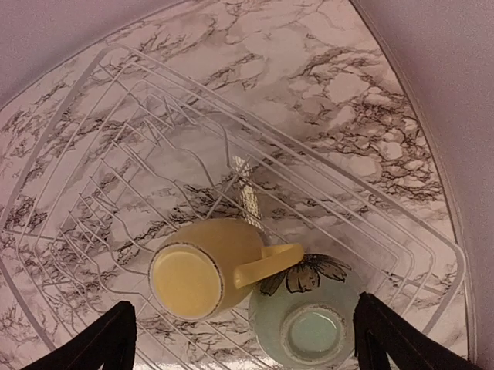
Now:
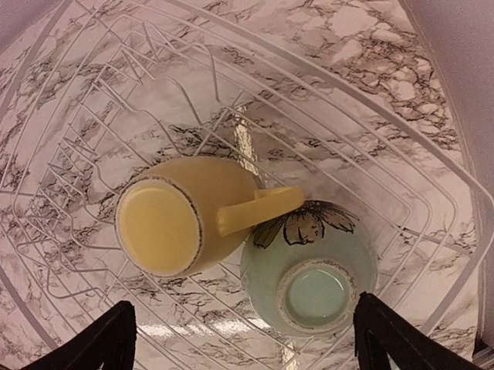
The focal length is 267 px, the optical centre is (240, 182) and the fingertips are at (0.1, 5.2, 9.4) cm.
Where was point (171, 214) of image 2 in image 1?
[199, 272]
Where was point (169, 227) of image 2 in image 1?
[198, 282]
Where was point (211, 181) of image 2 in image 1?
[231, 245]
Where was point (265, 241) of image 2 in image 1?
[271, 290]
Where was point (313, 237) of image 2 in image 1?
[311, 286]
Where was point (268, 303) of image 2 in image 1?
[273, 341]
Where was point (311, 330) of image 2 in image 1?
[310, 362]
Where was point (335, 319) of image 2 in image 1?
[329, 352]
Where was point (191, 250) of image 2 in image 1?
[213, 300]
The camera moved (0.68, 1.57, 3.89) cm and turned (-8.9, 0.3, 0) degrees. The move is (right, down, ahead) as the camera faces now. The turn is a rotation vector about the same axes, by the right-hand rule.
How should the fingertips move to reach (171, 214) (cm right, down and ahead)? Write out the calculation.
Match in image 1: (199, 272)
Lens distortion: small
Corrected for the turn = (199, 272) rotated by (8.9, -0.3, 0) degrees = (199, 228)
Parallax in x = 199 - 171 = 28 px
Pixels from centre = 199 - 240 = -41 px
Depth = (focal length * move right - pixels from centre * move ahead) / parallax = (267 * 0.68 - (-41) * 3.89) / 28 = (181.56 - (-159.49)) / 28 = 341.05 / 28 = 12.2 cm
Right of the camera: about -3.3 cm
Down from the camera: about 1.5 cm
Offset = (right, down, depth) - fingertips = (-3.3, 1.5, 12.2) - (0.1, 5.2, 9.4) = (-3.4, -3.7, 2.8) cm
Between the fingers? no
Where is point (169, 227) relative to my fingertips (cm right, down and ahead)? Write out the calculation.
Match in image 1: (198, 282)
Lens distortion: small
Corrected for the turn = (198, 282) rotated by (8.9, -0.3, 0) degrees = (198, 237)
Parallax in x = 198 - 169 = 29 px
Pixels from centre = 198 - 240 = -42 px
Depth = (focal length * move right - pixels from centre * move ahead) / parallax = (267 * 0.68 - (-42) * 3.89) / 29 = (181.56 - (-163.38)) / 29 = 344.94 / 29 = 11.9 cm
Right of the camera = (x - centre x) * depth / focal length = (169 - 240) * 11.9 / 267 = -3.2 cm
Down from the camera = (y - centre y) * depth / focal length = (227 - 182) * 11.9 / 267 = 2.0 cm
Offset = (right, down, depth) - fingertips = (-3.2, 2.0, 11.9) - (0.1, 5.2, 9.4) = (-3.3, -3.2, 2.5) cm
Between the fingers? no
